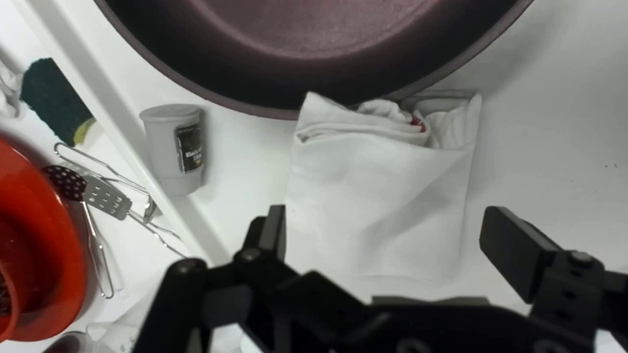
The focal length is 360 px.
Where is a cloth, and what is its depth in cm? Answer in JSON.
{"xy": [378, 205], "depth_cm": 21.8}
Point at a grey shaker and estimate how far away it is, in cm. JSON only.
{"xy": [169, 147], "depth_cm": 28.3}
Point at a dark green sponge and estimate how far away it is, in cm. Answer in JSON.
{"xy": [57, 100], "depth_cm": 31.5}
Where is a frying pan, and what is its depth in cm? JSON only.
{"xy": [314, 49], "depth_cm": 26.6}
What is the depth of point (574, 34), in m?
0.231
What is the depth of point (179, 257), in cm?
35.9
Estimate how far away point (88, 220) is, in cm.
36.8
